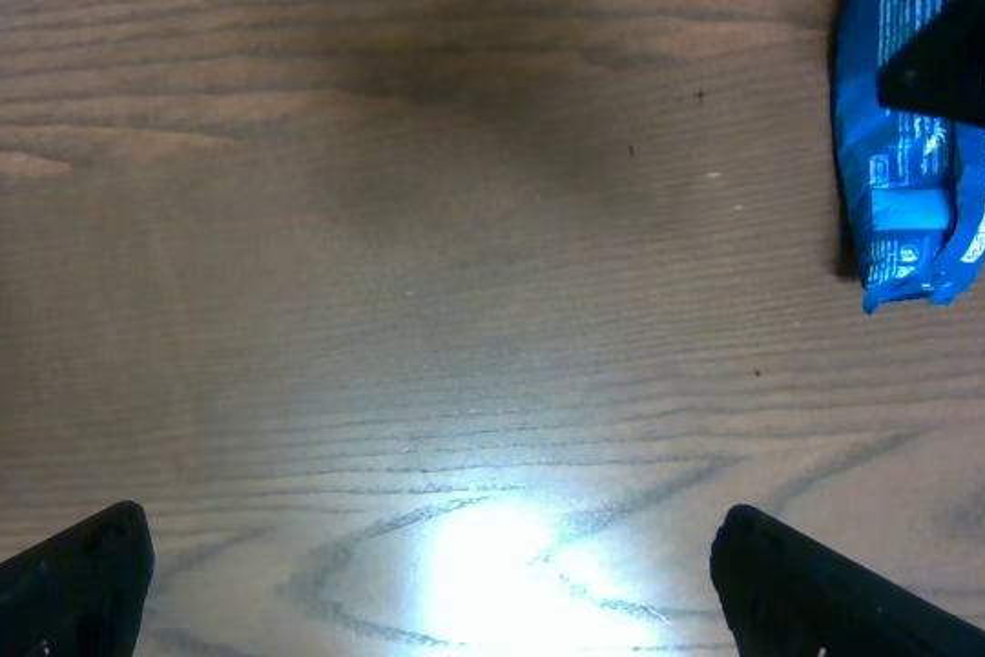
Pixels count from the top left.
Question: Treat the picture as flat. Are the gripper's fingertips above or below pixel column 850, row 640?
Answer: above

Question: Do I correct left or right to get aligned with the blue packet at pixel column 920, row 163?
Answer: right

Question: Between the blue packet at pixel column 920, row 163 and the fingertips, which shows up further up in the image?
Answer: the blue packet at pixel column 920, row 163

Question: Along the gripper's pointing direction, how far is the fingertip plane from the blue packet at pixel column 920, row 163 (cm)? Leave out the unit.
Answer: 17.0

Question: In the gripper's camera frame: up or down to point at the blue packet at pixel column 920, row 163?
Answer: up

